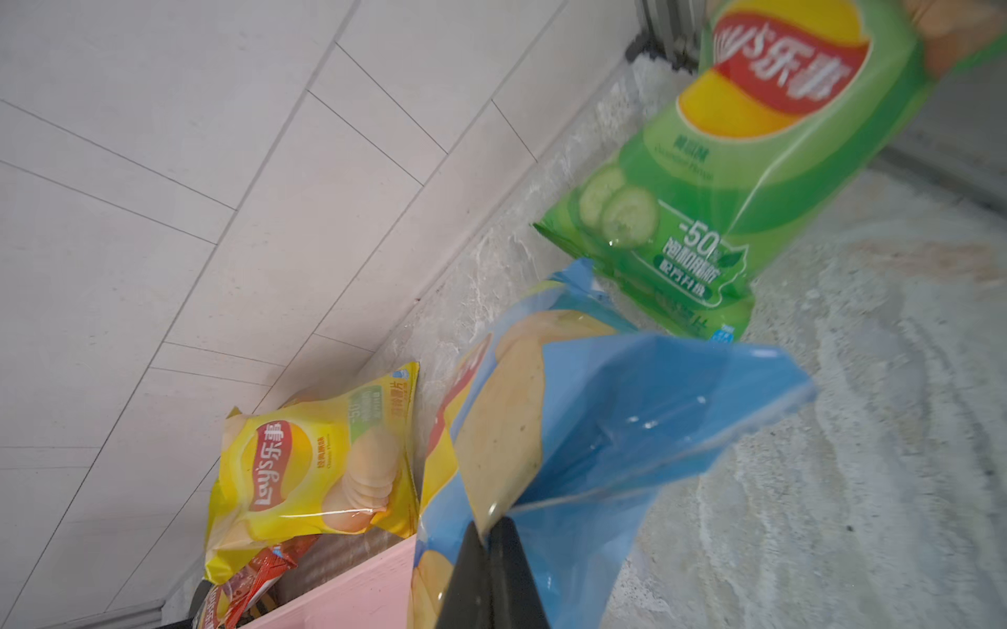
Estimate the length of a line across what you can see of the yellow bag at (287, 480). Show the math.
True span: about 19.5 cm
Endpoints: (210, 500), (410, 449)
Apparent span = sqrt((410 - 210)^2 + (500 - 449)^2) = 206 px
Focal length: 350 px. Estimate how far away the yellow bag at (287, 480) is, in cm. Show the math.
Depth = focal length * true span / apparent span = 350 * 19.5 / 206 = 33.1 cm
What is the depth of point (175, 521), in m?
0.536
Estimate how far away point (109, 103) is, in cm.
21.7
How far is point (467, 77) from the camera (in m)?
0.296
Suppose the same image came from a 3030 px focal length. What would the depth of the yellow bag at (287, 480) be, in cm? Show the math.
Depth = focal length * true span / apparent span = 3030 * 19.5 / 206 = 286.8 cm
